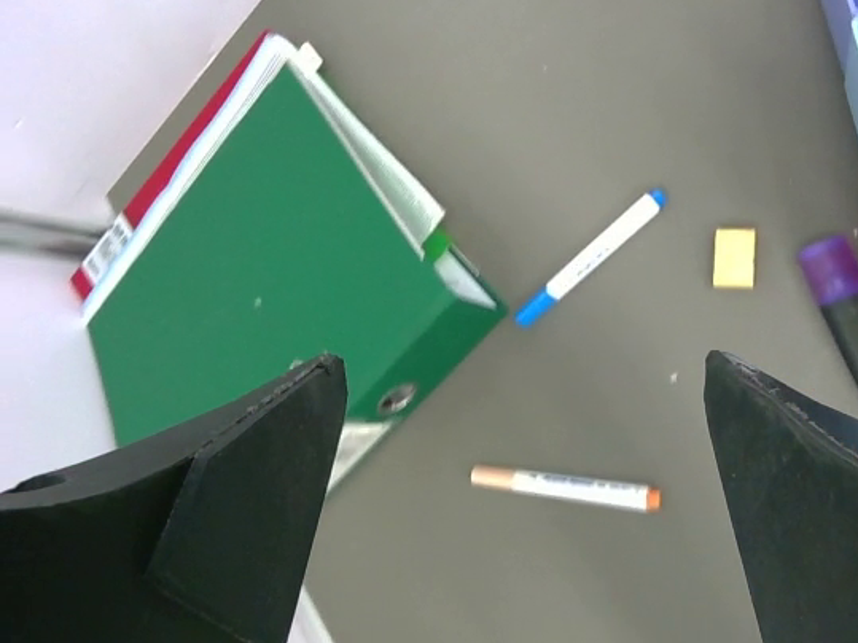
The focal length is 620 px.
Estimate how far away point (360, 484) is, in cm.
45.6
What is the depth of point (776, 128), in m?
0.365
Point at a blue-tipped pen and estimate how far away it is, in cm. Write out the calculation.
Location: (589, 257)
Edge pixels: (518, 324), (663, 192)
Size in the image = √((663 − 518)² + (324 − 192)²) = 196 px
True size ≈ 12.5 cm
Depth = focal length × true size / size in the image = 620 × 12.5 / 196 = 39.5 cm
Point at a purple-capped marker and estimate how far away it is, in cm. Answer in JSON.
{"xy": [855, 330], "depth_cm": 32.5}
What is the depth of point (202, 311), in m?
0.481
